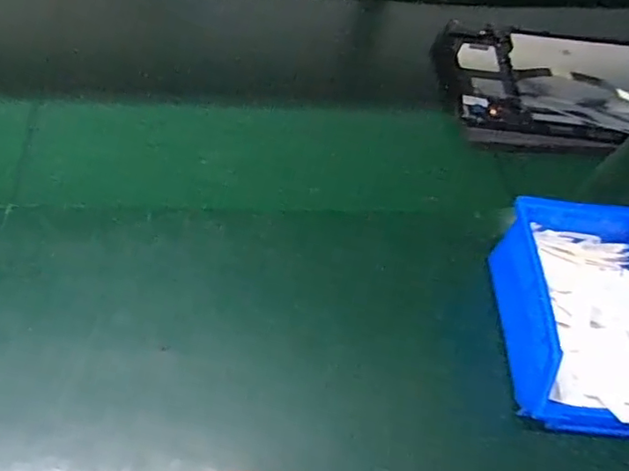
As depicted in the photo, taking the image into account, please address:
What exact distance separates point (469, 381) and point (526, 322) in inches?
2.65

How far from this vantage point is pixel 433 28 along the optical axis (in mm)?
607

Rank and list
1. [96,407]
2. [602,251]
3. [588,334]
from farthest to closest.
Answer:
1. [602,251]
2. [588,334]
3. [96,407]

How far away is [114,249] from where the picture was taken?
15.19 inches

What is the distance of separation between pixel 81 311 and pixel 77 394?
0.059 m

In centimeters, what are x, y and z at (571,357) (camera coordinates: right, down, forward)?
(15.9, 7.8, 37.5)

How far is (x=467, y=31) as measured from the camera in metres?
0.605

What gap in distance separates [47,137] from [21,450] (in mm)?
275

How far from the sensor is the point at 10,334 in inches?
13.54

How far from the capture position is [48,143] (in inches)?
17.76

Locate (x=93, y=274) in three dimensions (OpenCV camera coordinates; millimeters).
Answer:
(-167, 29, 375)

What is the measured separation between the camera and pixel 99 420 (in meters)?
0.330

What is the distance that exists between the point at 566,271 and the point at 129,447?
0.319m

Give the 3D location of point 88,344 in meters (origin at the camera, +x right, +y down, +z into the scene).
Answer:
(-0.161, 0.077, 0.352)

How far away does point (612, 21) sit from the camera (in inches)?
26.66

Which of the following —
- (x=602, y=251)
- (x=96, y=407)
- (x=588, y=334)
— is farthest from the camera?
(x=602, y=251)

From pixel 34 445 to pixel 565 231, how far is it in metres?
0.401

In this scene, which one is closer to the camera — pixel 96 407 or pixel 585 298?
pixel 96 407

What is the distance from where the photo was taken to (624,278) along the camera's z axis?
418 mm

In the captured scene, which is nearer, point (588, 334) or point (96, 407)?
point (96, 407)

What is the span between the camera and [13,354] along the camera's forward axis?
338 mm

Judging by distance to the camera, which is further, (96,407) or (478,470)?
(478,470)

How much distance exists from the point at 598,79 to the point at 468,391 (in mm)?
373
